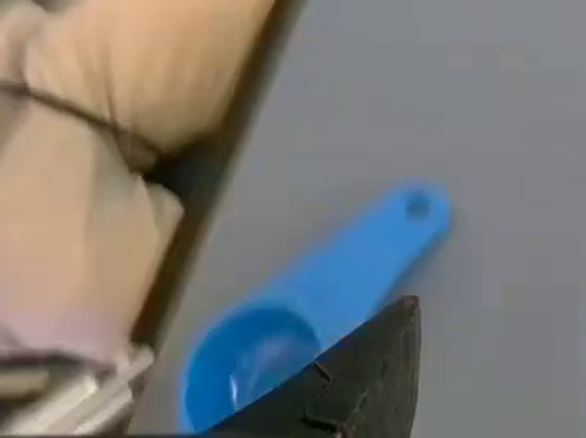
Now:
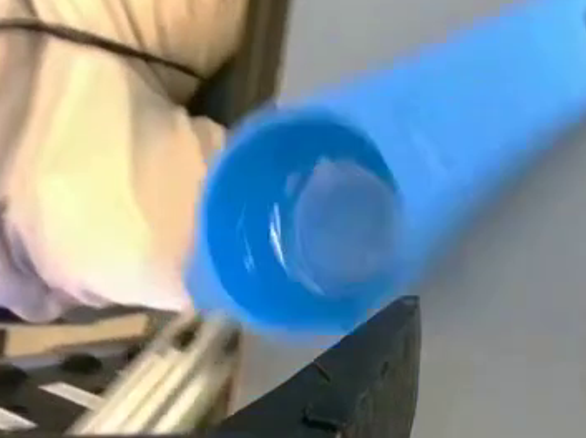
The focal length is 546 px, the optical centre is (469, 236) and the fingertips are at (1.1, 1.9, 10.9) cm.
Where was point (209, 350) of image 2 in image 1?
[123, 387]
